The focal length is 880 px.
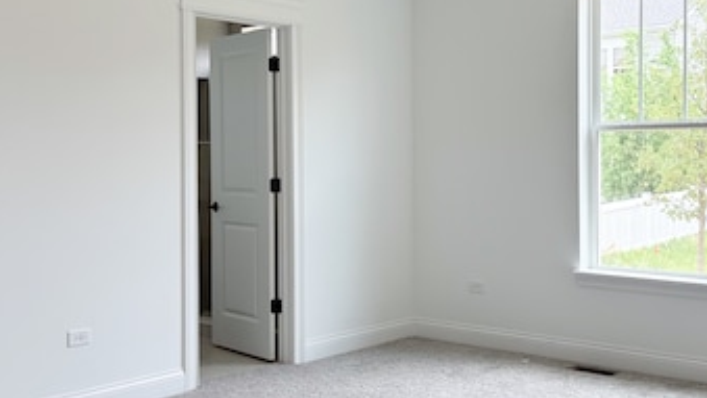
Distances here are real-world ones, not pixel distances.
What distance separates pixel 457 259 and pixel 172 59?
2424 millimetres

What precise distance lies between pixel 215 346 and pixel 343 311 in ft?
3.00

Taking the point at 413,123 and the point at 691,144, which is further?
the point at 413,123

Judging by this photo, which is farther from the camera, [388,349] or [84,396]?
[388,349]

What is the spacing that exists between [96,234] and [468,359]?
2411mm

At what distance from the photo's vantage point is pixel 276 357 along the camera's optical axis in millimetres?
5492

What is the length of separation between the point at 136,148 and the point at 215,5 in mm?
934

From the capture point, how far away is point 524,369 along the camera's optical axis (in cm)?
521

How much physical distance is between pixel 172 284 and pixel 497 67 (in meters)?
2.51

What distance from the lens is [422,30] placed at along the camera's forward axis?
6.11m

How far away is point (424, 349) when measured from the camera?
19.0 feet

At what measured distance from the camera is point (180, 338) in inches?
189

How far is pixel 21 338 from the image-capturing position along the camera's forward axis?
13.6 ft

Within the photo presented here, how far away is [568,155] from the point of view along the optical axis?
541cm

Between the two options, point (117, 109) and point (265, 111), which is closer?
point (117, 109)

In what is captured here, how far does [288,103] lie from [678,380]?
277 centimetres

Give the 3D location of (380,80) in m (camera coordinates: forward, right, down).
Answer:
(5.95, 0.19, -0.81)

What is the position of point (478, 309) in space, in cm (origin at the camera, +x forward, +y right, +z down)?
(588, 84, 74)

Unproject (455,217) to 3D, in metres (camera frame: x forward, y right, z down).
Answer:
(5.99, 0.70, 0.13)

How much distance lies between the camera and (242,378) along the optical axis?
200 inches

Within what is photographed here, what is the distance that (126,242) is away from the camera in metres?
4.55
